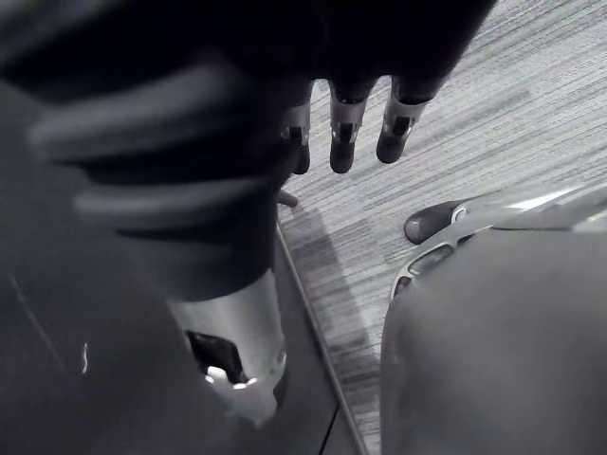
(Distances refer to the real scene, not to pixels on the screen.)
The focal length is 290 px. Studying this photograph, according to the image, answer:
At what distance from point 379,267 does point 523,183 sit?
29.2 centimetres

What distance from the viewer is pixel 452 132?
1.790 feet

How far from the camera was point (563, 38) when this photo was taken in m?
0.486

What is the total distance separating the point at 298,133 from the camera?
0.406ft

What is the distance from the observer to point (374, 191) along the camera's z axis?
0.594 meters

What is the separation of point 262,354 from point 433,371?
0.075 m

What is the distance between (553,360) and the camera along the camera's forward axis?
0.285 feet

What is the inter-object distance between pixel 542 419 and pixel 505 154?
575 millimetres

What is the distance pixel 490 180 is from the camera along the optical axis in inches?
20.71

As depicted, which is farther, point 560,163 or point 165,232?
point 560,163

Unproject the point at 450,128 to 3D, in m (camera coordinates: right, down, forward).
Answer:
(0.294, -0.208, 0.547)

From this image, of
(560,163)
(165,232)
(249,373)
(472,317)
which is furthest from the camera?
(560,163)

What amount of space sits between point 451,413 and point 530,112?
0.610 meters

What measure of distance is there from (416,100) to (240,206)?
0.095m

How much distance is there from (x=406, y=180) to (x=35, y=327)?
0.584 m

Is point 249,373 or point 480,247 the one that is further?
point 480,247

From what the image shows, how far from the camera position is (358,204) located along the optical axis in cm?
60.6

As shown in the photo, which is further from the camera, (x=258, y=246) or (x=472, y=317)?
(x=472, y=317)

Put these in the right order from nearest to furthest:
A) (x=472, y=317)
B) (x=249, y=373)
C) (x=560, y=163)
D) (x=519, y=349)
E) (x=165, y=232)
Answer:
1. (x=165, y=232)
2. (x=249, y=373)
3. (x=519, y=349)
4. (x=472, y=317)
5. (x=560, y=163)

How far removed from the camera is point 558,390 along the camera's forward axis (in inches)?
3.15

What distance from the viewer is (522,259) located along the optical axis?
105 mm

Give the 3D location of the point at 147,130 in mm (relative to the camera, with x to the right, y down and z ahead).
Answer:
(-23, -16, 44)

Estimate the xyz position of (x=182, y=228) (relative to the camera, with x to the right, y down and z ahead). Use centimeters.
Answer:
(-2.1, -0.2, 5.2)
